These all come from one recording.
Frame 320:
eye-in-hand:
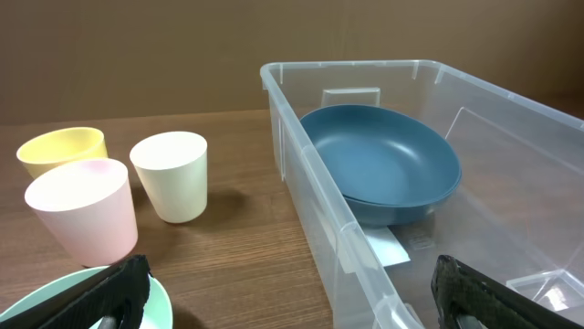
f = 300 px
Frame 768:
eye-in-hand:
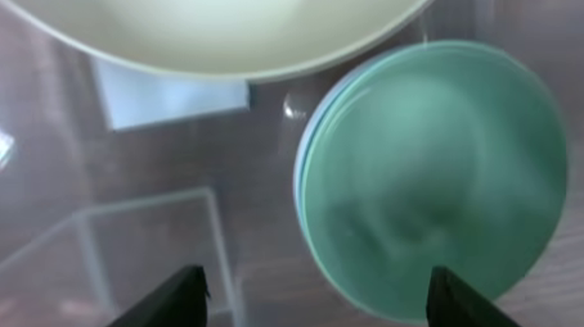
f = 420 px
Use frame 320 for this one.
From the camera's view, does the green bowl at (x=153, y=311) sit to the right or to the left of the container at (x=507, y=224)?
left
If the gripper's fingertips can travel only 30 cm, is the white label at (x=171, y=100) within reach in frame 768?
yes
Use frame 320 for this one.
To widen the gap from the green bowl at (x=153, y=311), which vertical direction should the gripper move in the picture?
up
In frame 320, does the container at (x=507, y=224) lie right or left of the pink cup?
right
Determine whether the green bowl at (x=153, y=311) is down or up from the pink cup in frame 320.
down
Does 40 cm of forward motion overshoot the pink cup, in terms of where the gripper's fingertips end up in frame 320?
yes
